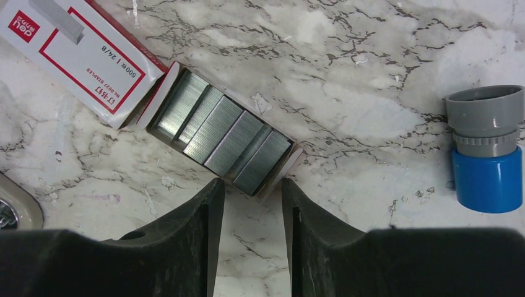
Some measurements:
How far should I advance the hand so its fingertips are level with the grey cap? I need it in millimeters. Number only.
9
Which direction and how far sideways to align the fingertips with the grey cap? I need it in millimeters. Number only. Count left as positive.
-105
